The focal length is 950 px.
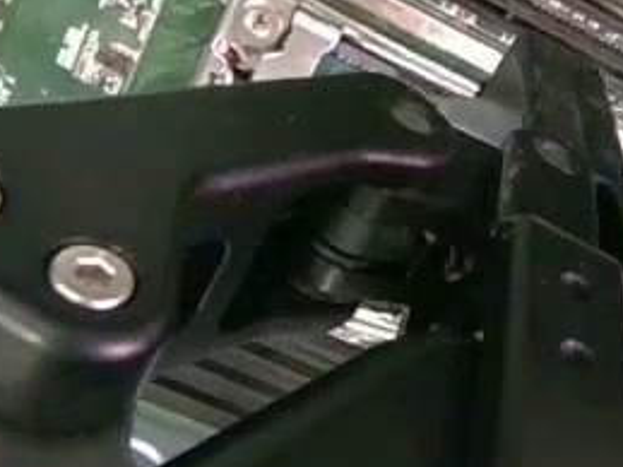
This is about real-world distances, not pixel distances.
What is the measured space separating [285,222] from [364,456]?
40 millimetres

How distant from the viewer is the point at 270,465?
70 millimetres

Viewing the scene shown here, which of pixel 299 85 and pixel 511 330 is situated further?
pixel 299 85

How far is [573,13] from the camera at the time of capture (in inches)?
7.06

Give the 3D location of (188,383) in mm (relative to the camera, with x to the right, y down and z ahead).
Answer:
(-29, 36, 245)

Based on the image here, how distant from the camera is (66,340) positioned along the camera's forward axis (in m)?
0.070

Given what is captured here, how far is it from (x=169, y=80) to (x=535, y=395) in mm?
145

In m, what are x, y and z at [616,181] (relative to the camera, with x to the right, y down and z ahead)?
(0.041, -0.007, 0.124)

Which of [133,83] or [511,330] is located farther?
[133,83]

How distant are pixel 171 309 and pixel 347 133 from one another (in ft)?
0.113

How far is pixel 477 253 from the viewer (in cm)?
10.5

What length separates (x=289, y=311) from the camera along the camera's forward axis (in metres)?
0.108

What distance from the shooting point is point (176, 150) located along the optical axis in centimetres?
9.1

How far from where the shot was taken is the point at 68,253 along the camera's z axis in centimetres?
7.6

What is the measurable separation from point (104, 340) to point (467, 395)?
3.1cm

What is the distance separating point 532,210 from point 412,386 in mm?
31

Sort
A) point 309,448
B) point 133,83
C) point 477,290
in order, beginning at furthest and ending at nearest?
1. point 133,83
2. point 477,290
3. point 309,448

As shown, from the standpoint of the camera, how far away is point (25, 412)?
0.074 m

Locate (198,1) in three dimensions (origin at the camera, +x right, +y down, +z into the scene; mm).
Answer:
(-22, -46, 193)

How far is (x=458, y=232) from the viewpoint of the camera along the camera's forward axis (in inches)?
4.40

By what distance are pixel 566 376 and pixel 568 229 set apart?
29mm

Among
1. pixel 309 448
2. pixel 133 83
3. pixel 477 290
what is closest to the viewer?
pixel 309 448
